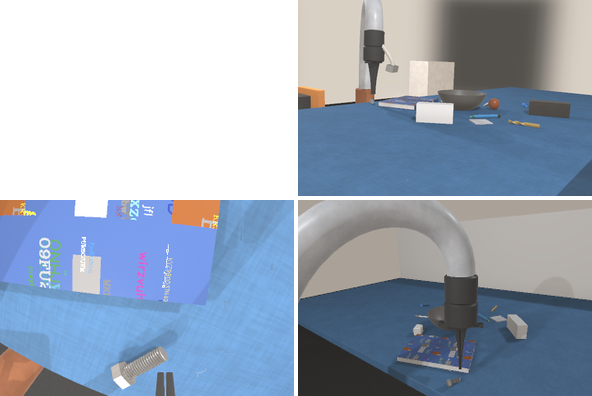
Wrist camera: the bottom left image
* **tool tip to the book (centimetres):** 9
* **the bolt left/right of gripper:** left
